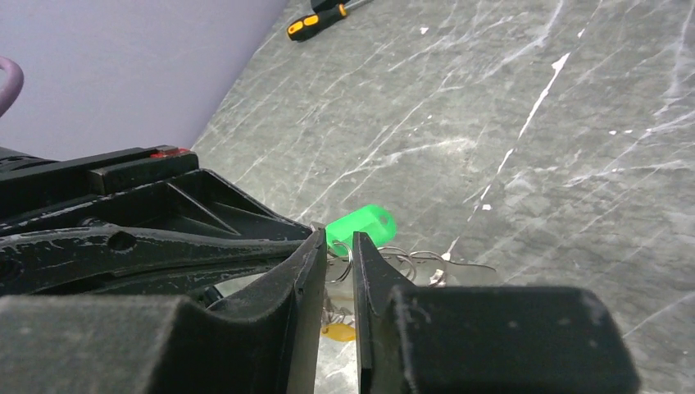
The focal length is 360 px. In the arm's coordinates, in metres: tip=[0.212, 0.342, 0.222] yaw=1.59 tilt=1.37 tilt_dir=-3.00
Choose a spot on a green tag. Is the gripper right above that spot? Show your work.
Green tag: at (370, 221)
Going straight down, the gripper lands at: (470, 310)
Error right in the picture ≈ -0.005 m
Error up in the picture ≈ 0.022 m
Picture right, in the arm's axes = (cos(yaw), sin(yaw)) = (cos(1.59), sin(1.59)) = (-0.019, 1.000)
Picture up, in the arm's axes = (-sin(yaw), cos(yaw)) = (-1.000, -0.019)
Move = error right * picture right + error up * picture up = -0.005 * (-0.019, 1.000) + 0.022 * (-1.000, -0.019) = (-0.022, -0.005) m
New position = tip + move = (0.212, 0.342) + (-0.022, -0.005) = (0.190, 0.337) m
Length of the move = sqrt((-0.022)^2 + (-0.005)^2) = 0.023 m
Lined up (within 0.02 m)? 0.023 >= 0.02, so no
